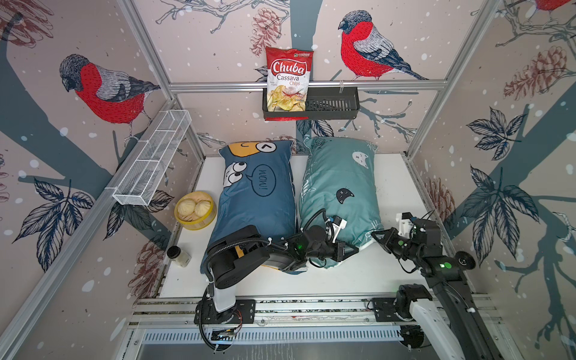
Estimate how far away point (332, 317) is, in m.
0.734
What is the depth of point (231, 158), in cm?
101.4
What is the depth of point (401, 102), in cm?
103.5
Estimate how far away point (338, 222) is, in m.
0.762
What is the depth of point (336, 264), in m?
0.825
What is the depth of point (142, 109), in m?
0.822
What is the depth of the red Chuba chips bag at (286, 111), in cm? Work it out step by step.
Edge pixels: (266, 110), (306, 112)
True size: about 16.4 cm
Apparent size = sqrt((306 - 266)^2 + (112 - 110)^2) = 40 px
Focal length: about 220 px
Depth = focal length * true size / apparent size = 220 * 16.4 / 40 = 90.2 cm
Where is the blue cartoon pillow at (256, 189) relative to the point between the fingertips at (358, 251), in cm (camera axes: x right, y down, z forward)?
-38.3, -20.6, 13.3
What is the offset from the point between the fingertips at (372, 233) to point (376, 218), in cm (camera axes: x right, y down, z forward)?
4.1, -4.0, 7.0
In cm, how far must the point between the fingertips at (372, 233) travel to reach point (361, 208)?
10.1
